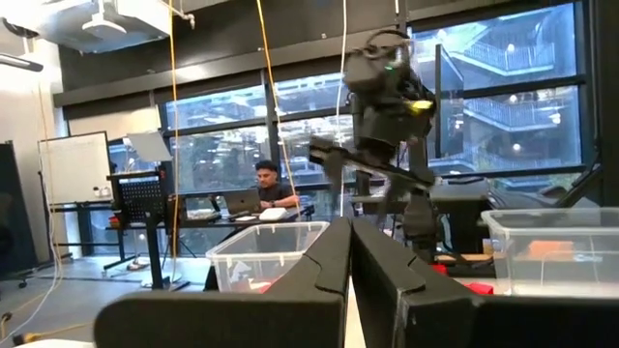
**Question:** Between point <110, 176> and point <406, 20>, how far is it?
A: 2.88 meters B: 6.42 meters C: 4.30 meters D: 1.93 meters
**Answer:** A

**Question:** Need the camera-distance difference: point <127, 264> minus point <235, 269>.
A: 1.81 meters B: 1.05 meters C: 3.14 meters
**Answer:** C

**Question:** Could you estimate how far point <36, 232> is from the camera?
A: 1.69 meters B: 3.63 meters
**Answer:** B

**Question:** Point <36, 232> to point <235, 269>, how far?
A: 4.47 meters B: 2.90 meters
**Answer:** A

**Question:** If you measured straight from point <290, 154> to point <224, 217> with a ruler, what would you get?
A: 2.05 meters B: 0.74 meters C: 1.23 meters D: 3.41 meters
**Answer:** C

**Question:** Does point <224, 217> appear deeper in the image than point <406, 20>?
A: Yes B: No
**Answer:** B

